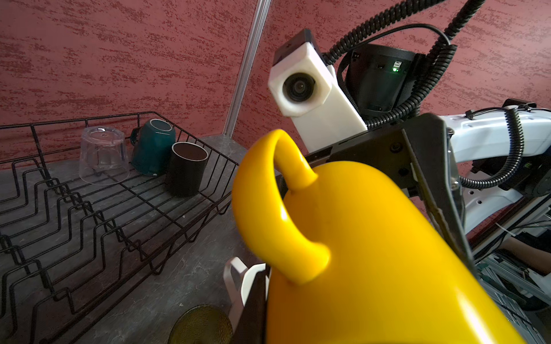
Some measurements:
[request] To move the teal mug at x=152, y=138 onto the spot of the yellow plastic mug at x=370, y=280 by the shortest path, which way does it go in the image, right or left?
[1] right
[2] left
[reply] [1] right
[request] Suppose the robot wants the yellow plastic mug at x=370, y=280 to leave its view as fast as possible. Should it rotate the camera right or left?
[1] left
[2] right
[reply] [1] left
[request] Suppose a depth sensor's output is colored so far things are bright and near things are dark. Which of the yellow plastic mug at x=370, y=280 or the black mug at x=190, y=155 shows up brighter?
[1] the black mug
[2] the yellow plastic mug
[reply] [1] the black mug
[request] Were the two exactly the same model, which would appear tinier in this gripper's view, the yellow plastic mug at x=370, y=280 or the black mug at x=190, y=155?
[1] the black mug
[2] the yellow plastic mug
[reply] [1] the black mug
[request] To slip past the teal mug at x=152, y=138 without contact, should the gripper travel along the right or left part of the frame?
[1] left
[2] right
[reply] [2] right
